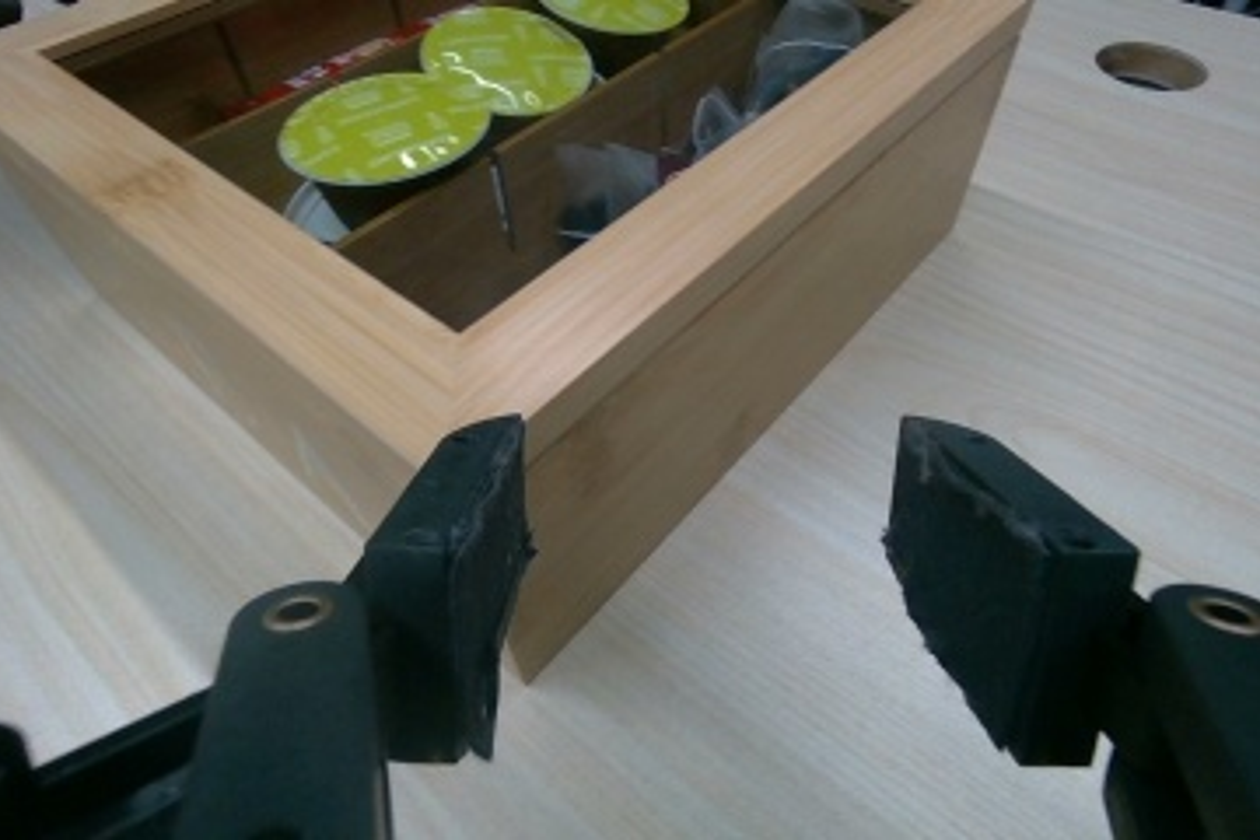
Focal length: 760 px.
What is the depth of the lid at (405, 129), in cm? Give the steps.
Physical size ≈ 5.2 cm
Opposite edges: (285, 129), (484, 129)
Size in pixels = 484 − 285 = 199 px
Distance = focal length × physical size / size in pixels = 760 × 5.2 / 199 = 19.9 cm
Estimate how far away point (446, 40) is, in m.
0.238
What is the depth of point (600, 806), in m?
0.166
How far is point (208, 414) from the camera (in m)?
0.241
